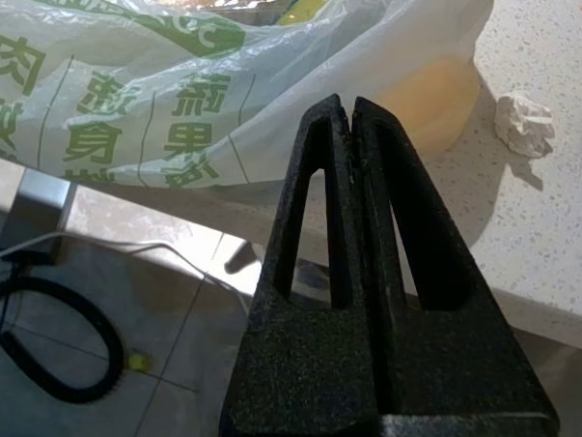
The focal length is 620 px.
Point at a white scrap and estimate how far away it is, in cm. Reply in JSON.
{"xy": [522, 116], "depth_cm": 42.5}
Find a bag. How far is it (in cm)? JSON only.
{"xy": [124, 90], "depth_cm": 31.6}
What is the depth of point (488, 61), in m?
0.48
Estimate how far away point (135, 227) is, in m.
1.29
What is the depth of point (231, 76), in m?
0.32
